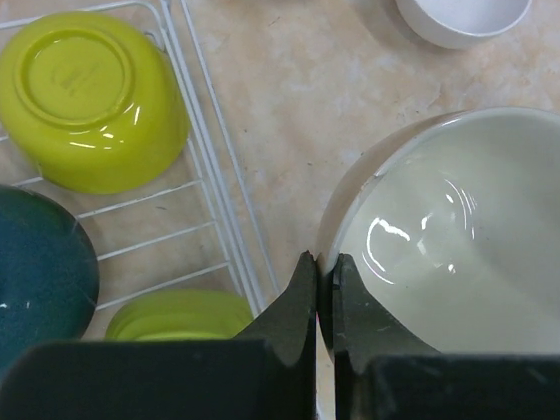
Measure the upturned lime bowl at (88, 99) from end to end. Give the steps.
Real span ≈ 9.6 cm
Opposite edges: (27, 156), (156, 45)
Apparent span = √((156 - 27)² + (156 - 45)²) = 170 px
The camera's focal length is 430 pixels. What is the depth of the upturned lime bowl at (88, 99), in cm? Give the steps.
Distance = focal length · real span / apparent span = 430 · 9.6 / 170 = 24.3 cm
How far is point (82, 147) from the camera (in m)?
0.236
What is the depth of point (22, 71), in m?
0.229
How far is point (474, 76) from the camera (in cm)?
37.3
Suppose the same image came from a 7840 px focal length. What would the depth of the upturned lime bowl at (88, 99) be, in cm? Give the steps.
Distance = focal length · real span / apparent span = 7840 · 9.6 / 170 = 442.7 cm
